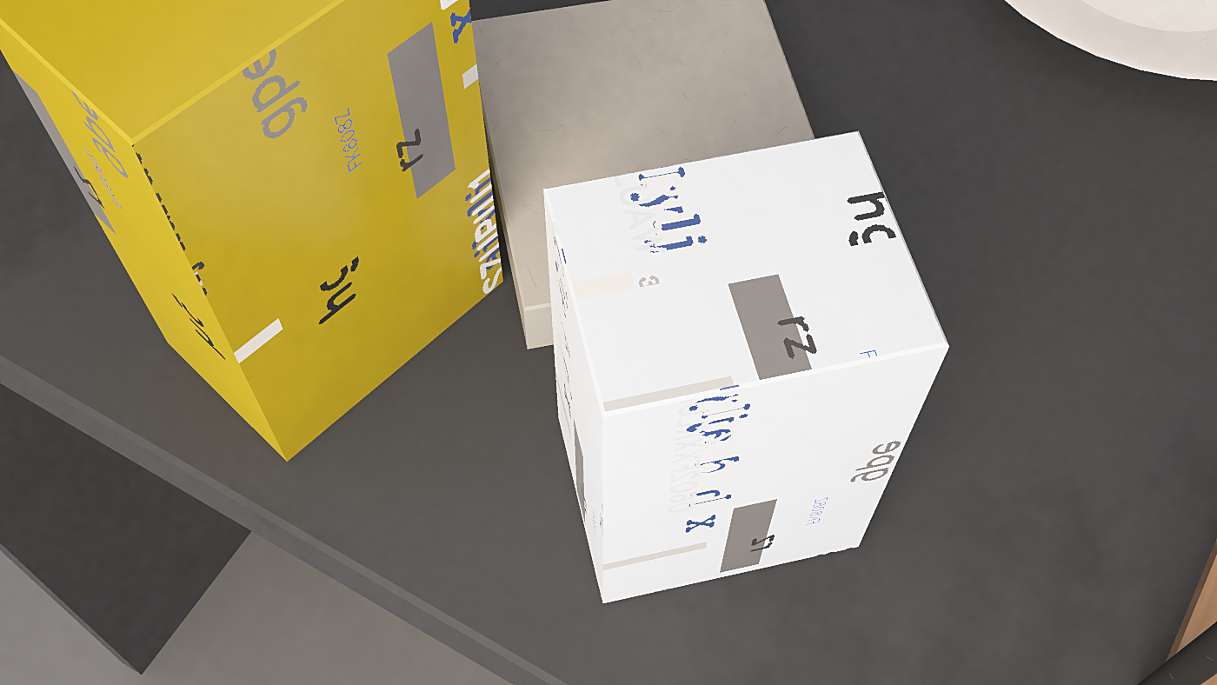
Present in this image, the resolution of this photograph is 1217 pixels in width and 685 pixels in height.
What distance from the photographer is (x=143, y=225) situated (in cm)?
32.1

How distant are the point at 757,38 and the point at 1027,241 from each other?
117mm

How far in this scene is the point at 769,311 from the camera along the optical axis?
0.956ft

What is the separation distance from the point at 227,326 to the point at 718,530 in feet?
0.460

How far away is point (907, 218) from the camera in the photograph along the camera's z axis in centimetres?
45.3

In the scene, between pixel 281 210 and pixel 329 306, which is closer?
pixel 281 210

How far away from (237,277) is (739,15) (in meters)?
0.222

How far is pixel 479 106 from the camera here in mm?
361

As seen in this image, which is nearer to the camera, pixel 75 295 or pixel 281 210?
pixel 281 210

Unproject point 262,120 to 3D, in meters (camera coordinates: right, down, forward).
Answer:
(-0.079, -0.051, 0.297)

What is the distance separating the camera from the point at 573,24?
0.464m

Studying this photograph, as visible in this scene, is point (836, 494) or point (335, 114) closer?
point (335, 114)

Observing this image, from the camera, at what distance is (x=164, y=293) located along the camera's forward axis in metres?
0.365

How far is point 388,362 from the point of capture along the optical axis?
413 mm

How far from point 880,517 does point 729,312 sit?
0.437ft

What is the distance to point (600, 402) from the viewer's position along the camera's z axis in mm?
280

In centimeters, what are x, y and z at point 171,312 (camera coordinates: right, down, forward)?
(-12.7, -0.9, 37.8)
